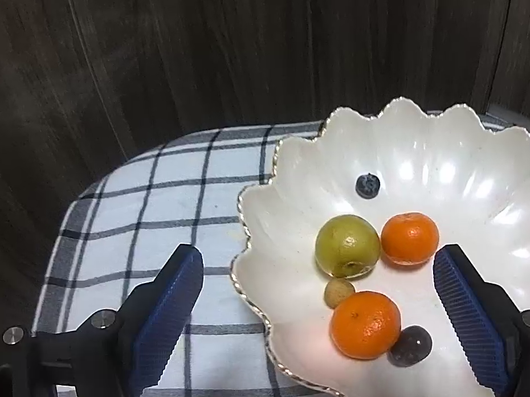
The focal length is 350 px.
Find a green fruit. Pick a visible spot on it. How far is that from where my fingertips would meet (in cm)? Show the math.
Where the fingertips would meet: pixel (316, 247), depth ≈ 13.1 cm
Green fruit: pixel (346, 246), depth ≈ 23.7 cm
Forward = object depth − fingertip depth = 23.7 − 13.1 = 10.6 cm
Right of the fingertips ≈ 2.1 cm
Down from the fingertips ≈ 2.8 cm
Distance = √(forward² + right² + down²) = √(10.6² + 2.1² + 2.8²) = 11.2 cm
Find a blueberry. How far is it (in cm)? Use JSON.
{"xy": [368, 184], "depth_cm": 31.7}
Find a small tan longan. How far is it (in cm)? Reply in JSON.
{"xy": [339, 293], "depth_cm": 23.3}
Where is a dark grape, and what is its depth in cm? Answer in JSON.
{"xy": [411, 345], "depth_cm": 19.6}
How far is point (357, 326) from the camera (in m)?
0.198
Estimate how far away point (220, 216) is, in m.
0.318
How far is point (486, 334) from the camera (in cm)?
6.9
